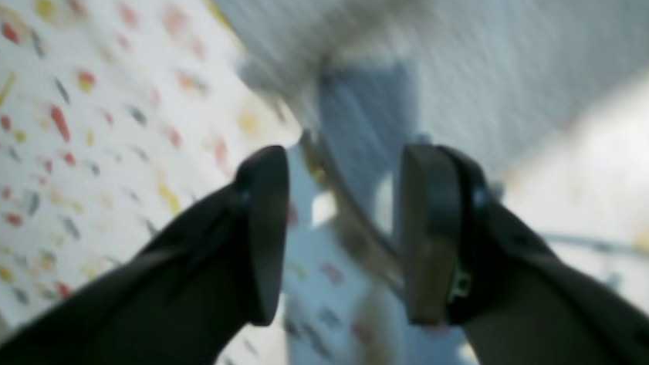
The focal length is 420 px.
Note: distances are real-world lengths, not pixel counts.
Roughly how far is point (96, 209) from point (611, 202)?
0.253m

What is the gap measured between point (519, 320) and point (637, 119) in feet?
0.307

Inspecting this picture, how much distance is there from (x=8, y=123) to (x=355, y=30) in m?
0.232

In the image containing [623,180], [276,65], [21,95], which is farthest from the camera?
[21,95]

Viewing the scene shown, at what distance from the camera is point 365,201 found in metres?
0.172

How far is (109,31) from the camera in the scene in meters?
0.221

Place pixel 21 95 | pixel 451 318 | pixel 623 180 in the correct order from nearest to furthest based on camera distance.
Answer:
1. pixel 451 318
2. pixel 623 180
3. pixel 21 95

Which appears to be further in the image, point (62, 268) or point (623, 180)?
point (62, 268)

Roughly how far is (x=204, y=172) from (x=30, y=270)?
6.99 inches

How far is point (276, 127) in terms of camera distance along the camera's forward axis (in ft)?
0.612

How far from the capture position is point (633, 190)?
129 millimetres

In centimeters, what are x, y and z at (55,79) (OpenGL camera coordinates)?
(-14.8, 5.6, -24.6)

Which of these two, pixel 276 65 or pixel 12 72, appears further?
pixel 12 72

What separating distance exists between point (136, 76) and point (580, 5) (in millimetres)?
195

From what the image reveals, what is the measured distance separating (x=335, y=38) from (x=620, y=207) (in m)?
0.120

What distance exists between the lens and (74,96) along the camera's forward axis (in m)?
0.241

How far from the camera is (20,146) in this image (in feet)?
0.888

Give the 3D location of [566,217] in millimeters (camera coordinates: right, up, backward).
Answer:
(84, -12, -139)

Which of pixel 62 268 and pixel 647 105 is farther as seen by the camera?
pixel 62 268

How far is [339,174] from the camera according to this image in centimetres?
17.6

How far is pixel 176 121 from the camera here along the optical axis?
0.692 ft

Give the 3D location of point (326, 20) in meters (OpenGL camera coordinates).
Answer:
(0.001, 0.064, -0.170)

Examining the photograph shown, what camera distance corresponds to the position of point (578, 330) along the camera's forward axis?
0.189ft
